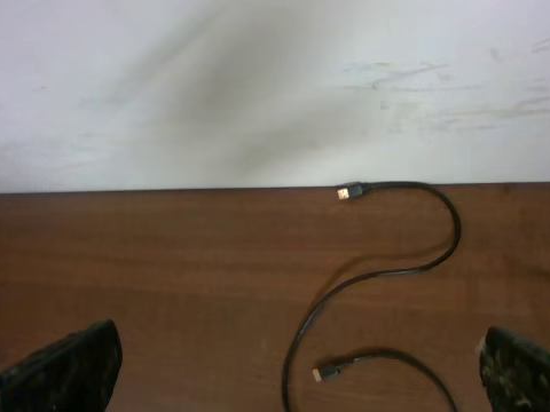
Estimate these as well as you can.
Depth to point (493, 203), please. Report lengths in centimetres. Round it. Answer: 40 centimetres
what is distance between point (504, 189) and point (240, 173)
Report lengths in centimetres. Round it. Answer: 32 centimetres
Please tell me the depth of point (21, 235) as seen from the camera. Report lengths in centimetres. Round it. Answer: 65 centimetres
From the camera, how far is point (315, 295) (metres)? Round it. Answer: 0.44 metres
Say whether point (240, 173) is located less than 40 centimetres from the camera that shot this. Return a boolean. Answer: false
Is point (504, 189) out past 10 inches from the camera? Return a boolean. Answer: true
